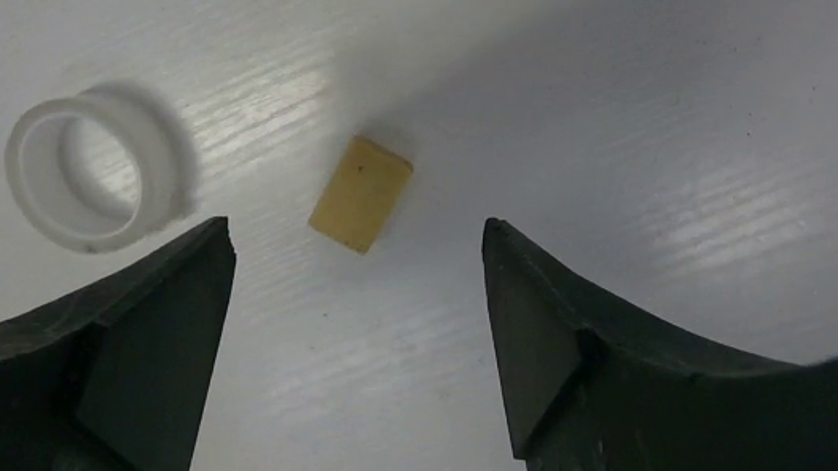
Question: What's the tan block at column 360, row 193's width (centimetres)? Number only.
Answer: 2.2

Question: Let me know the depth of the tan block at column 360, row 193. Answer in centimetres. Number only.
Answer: 19.9

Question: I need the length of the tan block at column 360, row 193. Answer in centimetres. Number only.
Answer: 3.4

